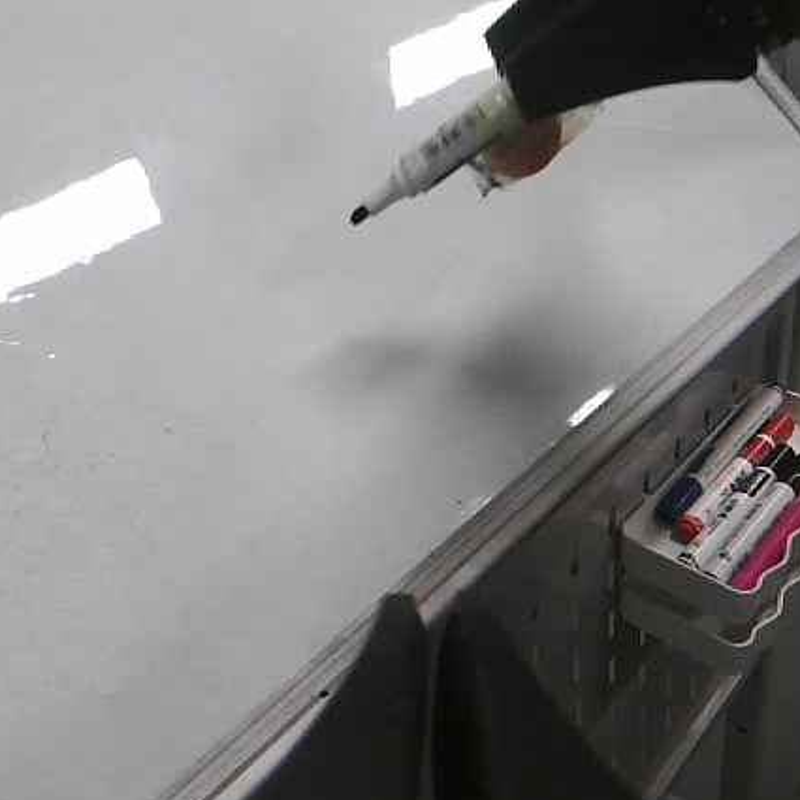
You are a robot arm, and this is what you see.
Is it a move to the right to line the TCP up with the marker located at column 492, row 115? Return a boolean.
Answer:
true
How far forward must the end effector still travel before its fingertips come level with the marker located at column 492, row 115? Roughly is fine.
Answer:
21 cm
Does pointing the jaws straight at the marker located at column 492, row 115 require an upward or a downward shift in the gripper camera image?
Answer:
up
